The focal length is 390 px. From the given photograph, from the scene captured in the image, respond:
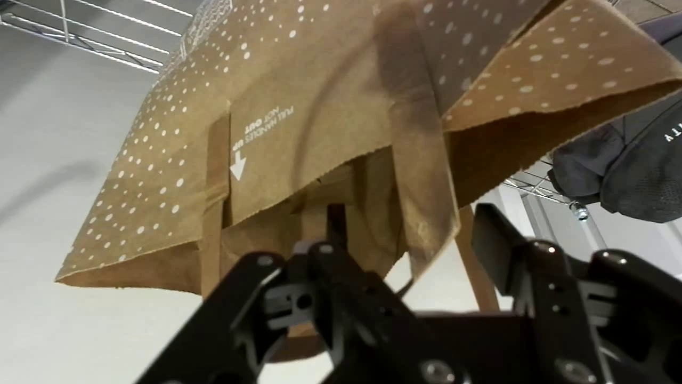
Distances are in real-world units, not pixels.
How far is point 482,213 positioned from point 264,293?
9.5cm

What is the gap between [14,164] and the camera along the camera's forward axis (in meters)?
0.720

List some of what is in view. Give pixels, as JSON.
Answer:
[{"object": "paper handle", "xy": [423, 197]}]

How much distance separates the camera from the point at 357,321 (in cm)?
8.8

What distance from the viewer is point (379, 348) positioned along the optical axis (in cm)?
7.7

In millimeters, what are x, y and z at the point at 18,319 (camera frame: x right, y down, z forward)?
(-463, 182, 559)

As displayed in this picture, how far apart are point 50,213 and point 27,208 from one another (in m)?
0.038

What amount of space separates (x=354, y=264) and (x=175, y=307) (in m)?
0.591

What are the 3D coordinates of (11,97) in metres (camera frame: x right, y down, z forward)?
(-0.700, -0.200, 0.827)

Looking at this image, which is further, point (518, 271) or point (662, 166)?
point (662, 166)

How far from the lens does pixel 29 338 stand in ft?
1.793

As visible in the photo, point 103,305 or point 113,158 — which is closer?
point 103,305

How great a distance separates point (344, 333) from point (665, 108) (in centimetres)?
50.4

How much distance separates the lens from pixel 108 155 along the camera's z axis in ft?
2.568

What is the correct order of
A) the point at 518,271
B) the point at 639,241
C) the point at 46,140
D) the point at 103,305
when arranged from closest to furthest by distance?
the point at 518,271
the point at 103,305
the point at 46,140
the point at 639,241

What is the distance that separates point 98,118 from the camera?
0.841 m

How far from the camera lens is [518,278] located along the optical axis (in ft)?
0.421

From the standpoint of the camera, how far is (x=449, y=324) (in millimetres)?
93
